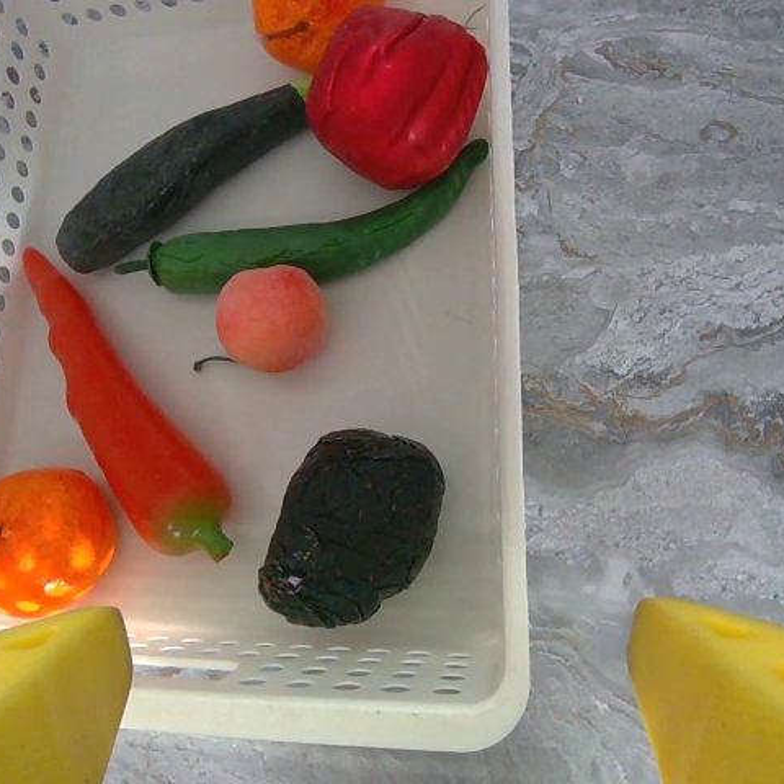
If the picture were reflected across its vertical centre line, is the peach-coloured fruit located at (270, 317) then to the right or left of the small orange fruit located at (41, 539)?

left

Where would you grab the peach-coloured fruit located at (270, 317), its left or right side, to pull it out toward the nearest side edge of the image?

left

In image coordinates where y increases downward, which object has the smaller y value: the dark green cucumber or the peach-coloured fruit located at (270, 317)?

the dark green cucumber

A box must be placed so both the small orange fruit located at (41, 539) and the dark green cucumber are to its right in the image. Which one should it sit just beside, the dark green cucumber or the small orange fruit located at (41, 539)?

the small orange fruit

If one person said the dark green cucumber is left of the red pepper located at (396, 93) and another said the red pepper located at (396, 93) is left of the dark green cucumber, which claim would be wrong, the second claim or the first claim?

the second claim

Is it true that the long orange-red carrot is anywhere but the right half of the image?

yes

